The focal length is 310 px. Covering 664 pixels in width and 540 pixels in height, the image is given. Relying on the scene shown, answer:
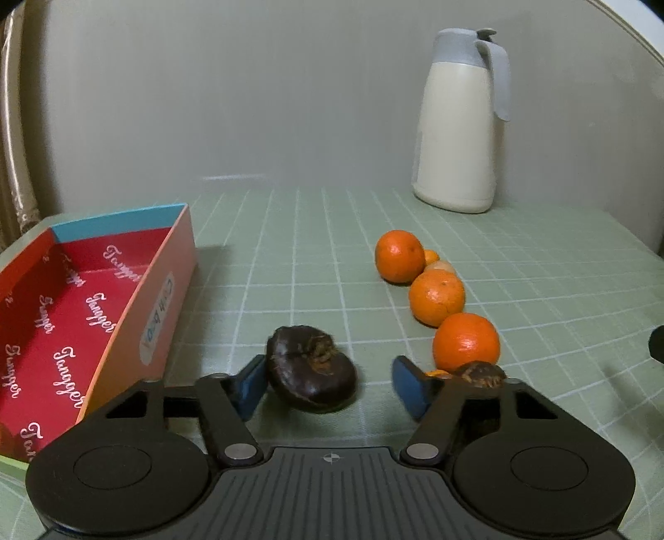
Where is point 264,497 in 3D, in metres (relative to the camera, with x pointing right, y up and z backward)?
(-0.012, -0.039, -0.047)

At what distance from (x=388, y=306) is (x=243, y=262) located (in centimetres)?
14.1

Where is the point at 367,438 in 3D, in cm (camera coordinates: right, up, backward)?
(1.8, -7.6, -14.3)

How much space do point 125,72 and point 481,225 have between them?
658 millimetres

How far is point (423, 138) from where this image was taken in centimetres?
39.6

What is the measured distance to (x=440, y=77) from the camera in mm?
335

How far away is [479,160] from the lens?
0.367 m

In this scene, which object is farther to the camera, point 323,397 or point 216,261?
point 216,261

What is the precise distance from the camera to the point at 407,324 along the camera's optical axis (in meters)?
0.219

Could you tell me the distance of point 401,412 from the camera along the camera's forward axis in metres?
0.157

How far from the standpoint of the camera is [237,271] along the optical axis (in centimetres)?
27.4

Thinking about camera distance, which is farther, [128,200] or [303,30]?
[128,200]

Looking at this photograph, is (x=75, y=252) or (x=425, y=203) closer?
(x=75, y=252)

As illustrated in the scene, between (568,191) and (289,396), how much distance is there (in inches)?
28.61

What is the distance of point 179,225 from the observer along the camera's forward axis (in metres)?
0.220

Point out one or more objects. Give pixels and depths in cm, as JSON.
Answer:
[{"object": "dark brown wrinkled fruit", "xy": [311, 370], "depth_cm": 14.9}, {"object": "green gridded worktop", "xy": [540, 266], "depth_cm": 29.8}, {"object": "red-lined open cardboard box", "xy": [96, 299], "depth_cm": 22.1}]

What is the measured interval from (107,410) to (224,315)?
0.510 feet

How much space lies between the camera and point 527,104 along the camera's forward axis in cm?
43.4
